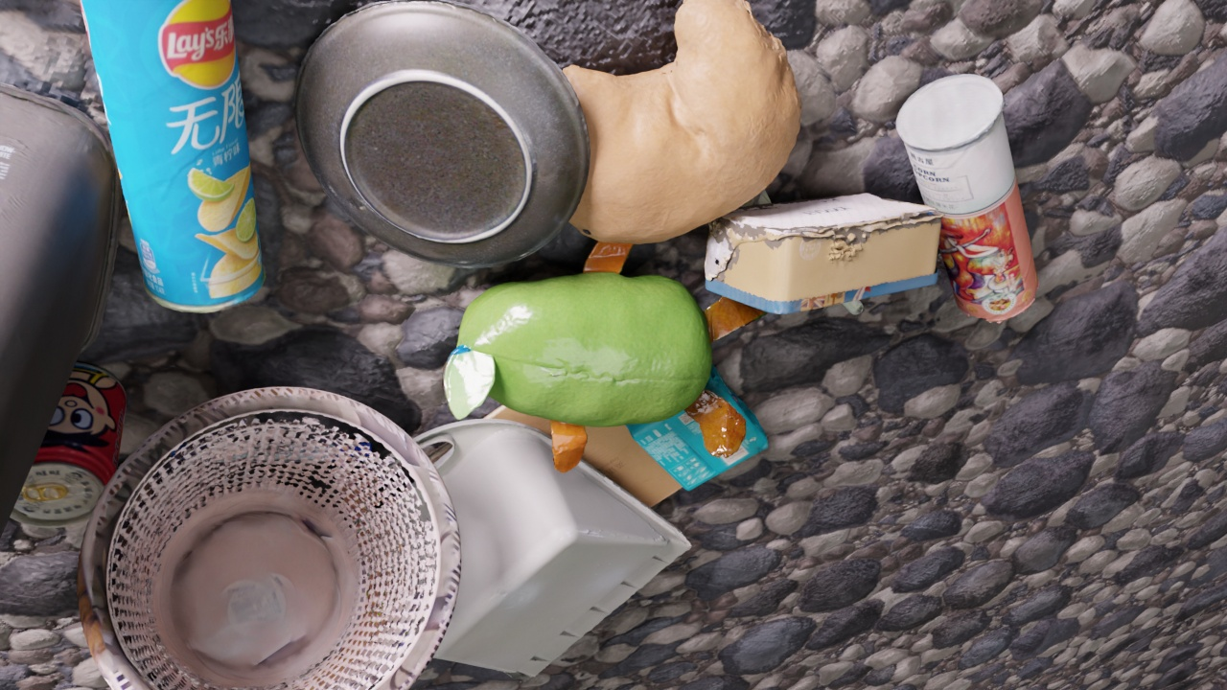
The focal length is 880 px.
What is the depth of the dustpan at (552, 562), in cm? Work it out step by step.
Opposite edges: (416, 437), (689, 547)
Real size across the view ≈ 26.3 cm
Size in the image = √((689 - 416)² + (547 - 437)²) = 294 px
Depth = focal length × real size / size in the image = 880 × 26.3 / 294 = 78.7 cm
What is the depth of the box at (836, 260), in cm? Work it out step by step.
Opposite edges: (704, 268), (939, 239)
Real size across the view ≈ 17.1 cm
Size in the image = √((939 - 704)² + (268 - 239)²) = 237 px
Depth = focal length × real size / size in the image = 880 × 17.1 / 237 = 63.5 cm
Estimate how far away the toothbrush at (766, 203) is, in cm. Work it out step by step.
Opposite edges: (749, 201), (858, 314)
Real size across the view ≈ 12.7 cm
Size in the image = √((858 - 749)² + (314 - 201)²) = 157 px
Depth = focal length × real size / size in the image = 880 × 12.7 / 157 = 71.2 cm
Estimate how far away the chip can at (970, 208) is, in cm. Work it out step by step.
Opposite edges: (940, 78), (1019, 314)
Real size across the view ≈ 19.5 cm
Size in the image = √((1019 - 940)² + (314 - 78)²) = 249 px
Depth = focal length × real size / size in the image = 880 × 19.5 / 249 = 68.9 cm
